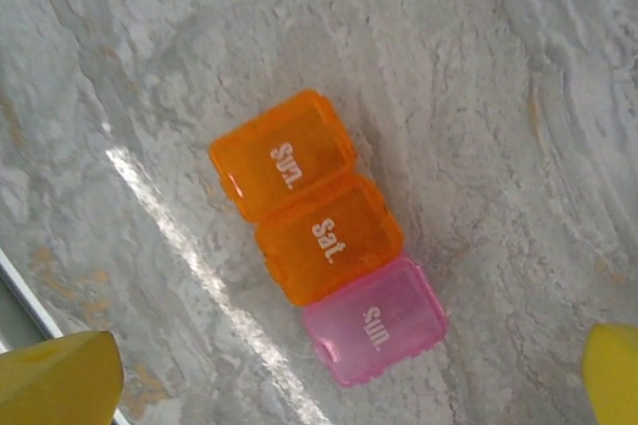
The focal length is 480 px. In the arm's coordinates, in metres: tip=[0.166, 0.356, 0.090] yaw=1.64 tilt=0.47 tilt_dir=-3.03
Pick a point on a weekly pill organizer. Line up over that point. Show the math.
Weekly pill organizer: pixel (329, 237)
Where the gripper would land: (355, 292)
Offset right in the image ~ -0.007 m
Offset up in the image ~ 0.018 m
Image right, in the arm's axes = (cos(yaw), sin(yaw)) = (cos(1.64), sin(1.64)) = (-0.069, 0.998)
Image up, in the arm's axes = (-sin(yaw), cos(yaw)) = (-0.998, -0.069)
Move = offset right * image right + offset up * image up = -0.007 * (-0.069, 0.998) + 0.018 * (-0.998, -0.069) = (-0.017, -0.008) m
New position = tip + move = (0.166, 0.356) + (-0.017, -0.008) = (0.149, 0.348) m
Length of the move = sqrt((-0.017)**2 + (-0.008)**2) = 0.019 m
Lined up to begin with (within 0.02 m)? 0.019 < 0.02, so yes
